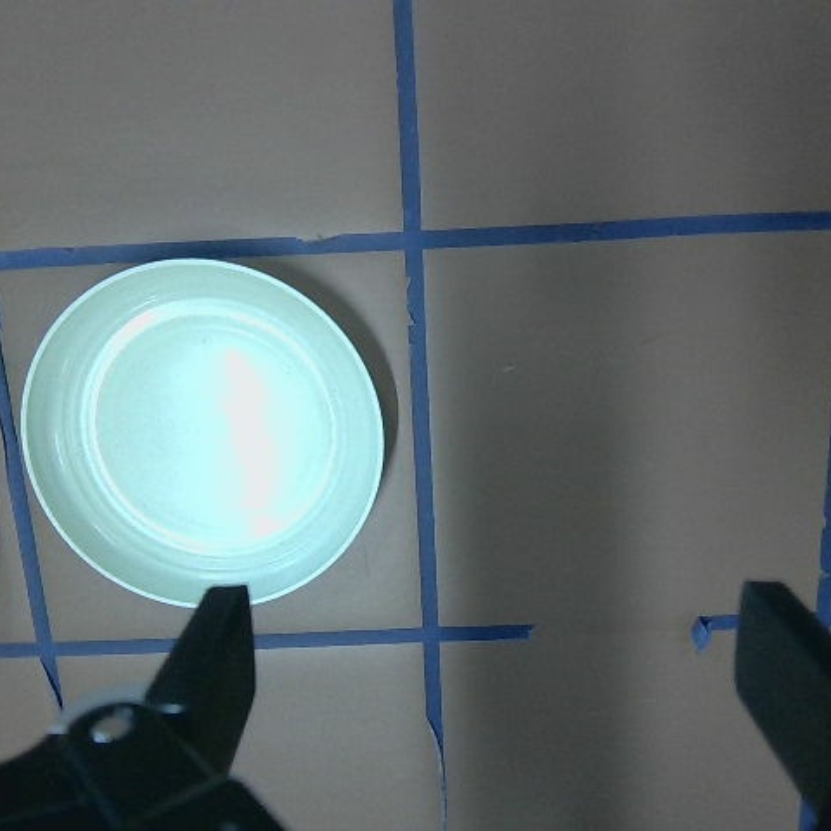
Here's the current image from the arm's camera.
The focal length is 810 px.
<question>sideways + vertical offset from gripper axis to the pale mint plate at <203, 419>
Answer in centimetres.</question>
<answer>Move 14.9cm left and 2.7cm down.</answer>
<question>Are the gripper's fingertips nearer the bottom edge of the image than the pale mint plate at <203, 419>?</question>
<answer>Yes.</answer>
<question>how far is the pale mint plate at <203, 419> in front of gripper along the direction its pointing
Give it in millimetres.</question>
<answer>Roughly 295mm.</answer>
